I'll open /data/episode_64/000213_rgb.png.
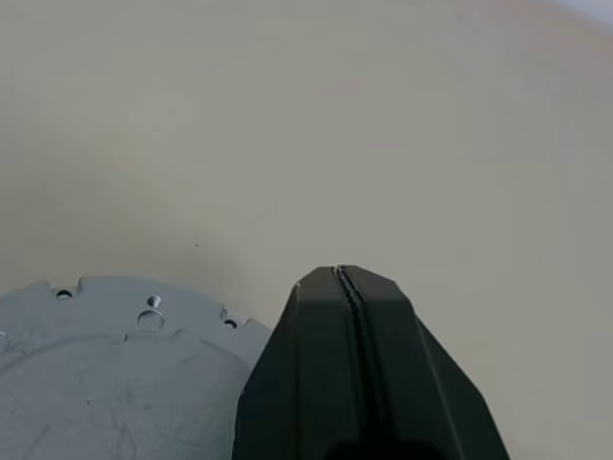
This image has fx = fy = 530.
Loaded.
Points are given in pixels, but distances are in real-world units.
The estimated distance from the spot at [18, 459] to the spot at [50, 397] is 1 cm.
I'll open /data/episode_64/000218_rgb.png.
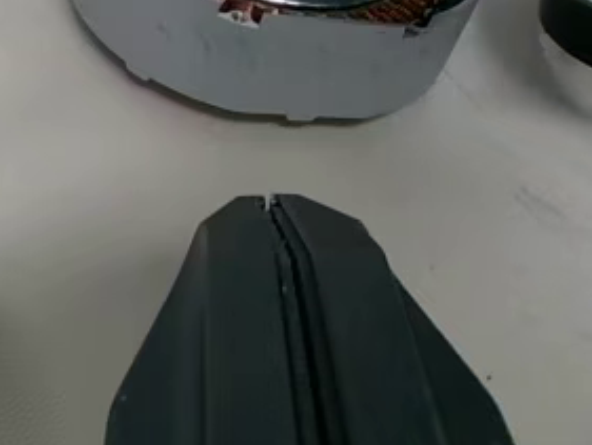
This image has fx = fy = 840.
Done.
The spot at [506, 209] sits 18 cm from the camera.
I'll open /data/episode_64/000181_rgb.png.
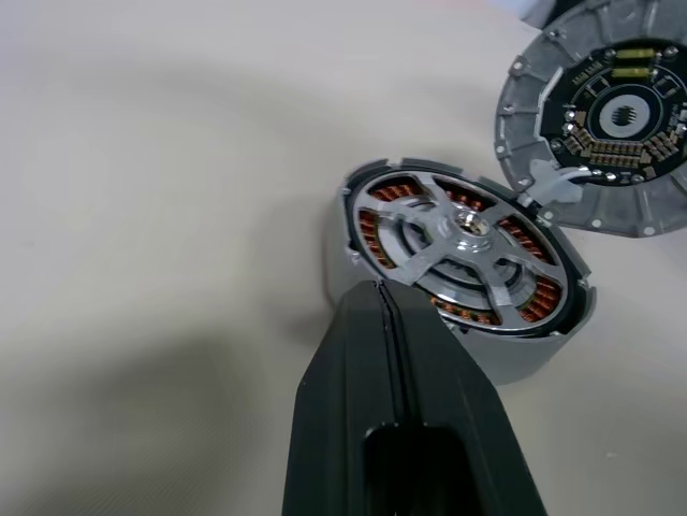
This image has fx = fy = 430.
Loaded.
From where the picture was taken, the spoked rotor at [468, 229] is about 16 cm away.
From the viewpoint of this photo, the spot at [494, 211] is 18 cm away.
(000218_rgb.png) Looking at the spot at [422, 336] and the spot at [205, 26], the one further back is the spot at [205, 26].
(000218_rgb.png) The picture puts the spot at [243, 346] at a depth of 7 cm.
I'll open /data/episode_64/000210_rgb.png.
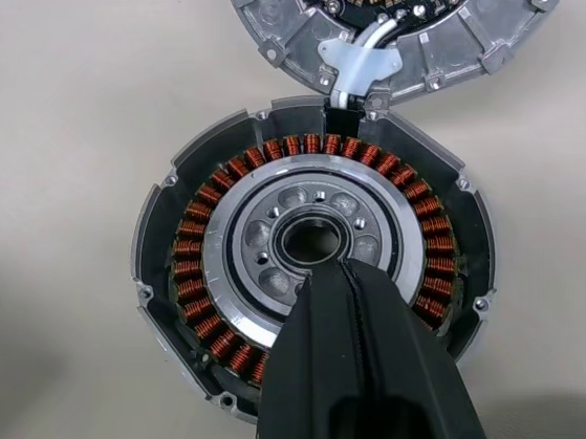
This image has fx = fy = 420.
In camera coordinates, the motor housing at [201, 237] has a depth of 11 cm.
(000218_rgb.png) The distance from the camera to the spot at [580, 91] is 22 cm.
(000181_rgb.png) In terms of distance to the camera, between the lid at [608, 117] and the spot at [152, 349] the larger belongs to the lid at [608, 117].
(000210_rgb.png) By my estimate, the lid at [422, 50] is 12 cm from the camera.
